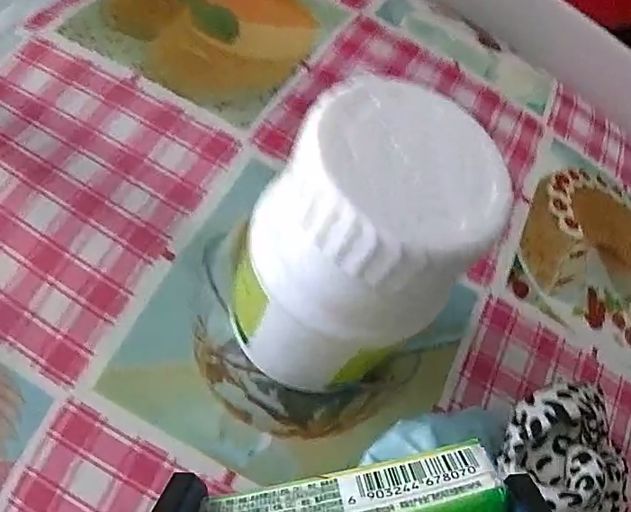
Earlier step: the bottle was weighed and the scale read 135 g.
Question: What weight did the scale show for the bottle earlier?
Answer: The scale showed 135 g.

Question: how far the checked tablecloth at [35, 193] from the spot at [254, 301]
In centimeters, please. Digits only.
Answer: 10.8

Question: Please tell me the depth of the point at [267, 209] as seen from the camera. In centimeters, please. Digits only.
Answer: 14.3

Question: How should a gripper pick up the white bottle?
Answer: Close the jaws around the sides of its body or its ridged cap, and keep it upright while lifting.

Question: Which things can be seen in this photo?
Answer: White bottle, green barcoded box, black-and-white spotted fabric, light blue item, patterned tablecloth, gripper tips

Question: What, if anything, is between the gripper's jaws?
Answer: The gripper's dark jaws are at either end of a green box with a barcode on it.

Question: How far does the point at [112, 314] lie from the point of view of this shot (centimeters)? Digits only.
Answer: 18.6

